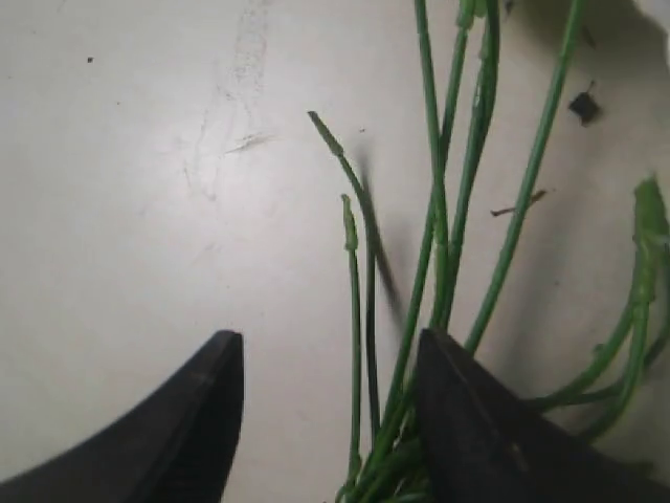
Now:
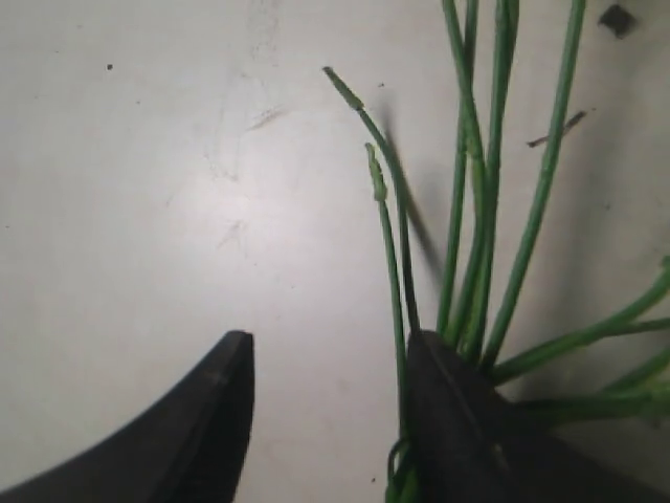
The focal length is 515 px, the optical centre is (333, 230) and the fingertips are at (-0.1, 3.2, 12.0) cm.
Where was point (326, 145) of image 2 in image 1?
[304, 181]
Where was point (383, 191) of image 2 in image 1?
[354, 241]
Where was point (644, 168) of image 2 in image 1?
[592, 252]
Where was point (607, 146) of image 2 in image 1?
[563, 227]
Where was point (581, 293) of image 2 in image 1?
[527, 361]
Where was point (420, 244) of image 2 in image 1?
[385, 292]
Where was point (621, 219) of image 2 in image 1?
[568, 297]
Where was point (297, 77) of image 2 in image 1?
[281, 108]
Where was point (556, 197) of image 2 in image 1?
[515, 269]
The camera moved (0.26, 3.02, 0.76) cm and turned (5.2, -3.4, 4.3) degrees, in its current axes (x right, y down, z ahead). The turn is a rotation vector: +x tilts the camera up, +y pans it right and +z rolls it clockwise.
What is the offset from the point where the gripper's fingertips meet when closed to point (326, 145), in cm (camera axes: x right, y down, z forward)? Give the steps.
Same point in image 1: (304, 181)
Lens distortion: small
Without the rotation = (304, 181) rotated by (-5.2, 3.4, -4.3) degrees = (333, 229)
Disparity in y = 229 − 145 = 84 px
Pixels from centre = 229 − 230 = -1 px
Depth = (focal length × move down − pixels from centre × move ahead) / disparity = (515 × 3.02 − (-1) × 0.76) / 84 = (1555.3 − (-0.76)) / 84 = 1556.06 / 84 = 18.5 cm
Right of the camera = (x − centre x) × depth / focal length = (326 − 333) × 18.5 / 515 = -0.3 cm
Down from the camera = (y − centre y) × depth / focal length = (145 − 230) × 18.5 / 515 = -3.1 cm
From the fingertips = (right, down, depth) − fingertips = (-0.3, -3.1, 18.5) − (-0.1, 3.2, 12.0) = (-0.2, -6.3, 6.5) cm
Between the fingers? no
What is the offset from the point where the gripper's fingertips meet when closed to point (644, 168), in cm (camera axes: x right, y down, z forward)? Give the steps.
Same point in image 1: (592, 252)
Lens distortion: small
Without the rotation = (592, 252) rotated by (-5.2, 3.4, -4.3) degrees = (636, 279)
Disparity in y = 279 − 168 = 111 px
Pixels from centre = 279 − 230 = 49 px
Depth = (focal length × move down − pixels from centre × move ahead) / disparity = (515 × 3.02 − 49 × 0.76) / 111 = (1555.3 − 37.24) / 111 = 1518.06 / 111 = 13.7 cm
Right of the camera = (x − centre x) × depth / focal length = (644 − 333) × 13.7 / 515 = 8.3 cm
Down from the camera = (y − centre y) × depth / focal length = (168 − 230) × 13.7 / 515 = -1.6 cm
From the fingertips = (right, down, depth) − fingertips = (8.3, -1.6, 13.7) − (-0.1, 3.2, 12.0) = (8.4, -4.8, 1.7) cm
Between the fingers? no
